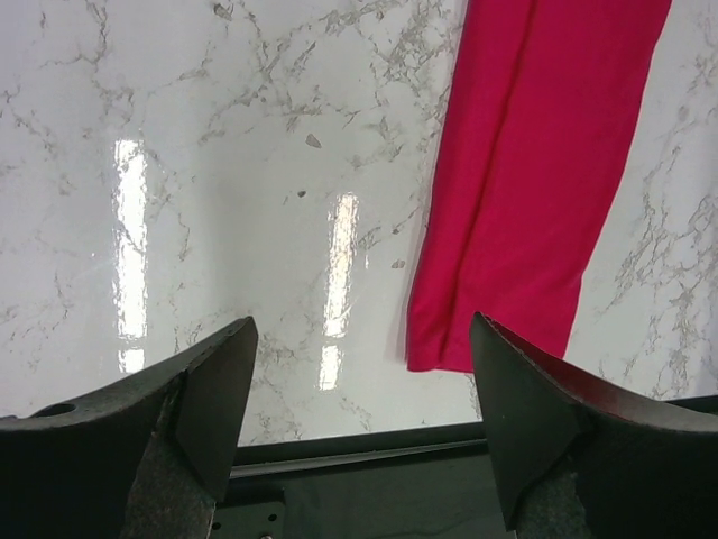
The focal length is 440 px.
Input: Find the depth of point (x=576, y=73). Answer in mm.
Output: About 318 mm.
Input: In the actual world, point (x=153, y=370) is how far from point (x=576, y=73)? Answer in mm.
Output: The distance is about 342 mm.
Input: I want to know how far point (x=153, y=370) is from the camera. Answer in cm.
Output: Close to 10 cm.
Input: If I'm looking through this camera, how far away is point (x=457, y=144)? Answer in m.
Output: About 0.30 m.
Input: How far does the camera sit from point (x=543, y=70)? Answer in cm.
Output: It's roughly 31 cm from the lens.
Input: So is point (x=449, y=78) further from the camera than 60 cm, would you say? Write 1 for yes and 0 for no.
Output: 0
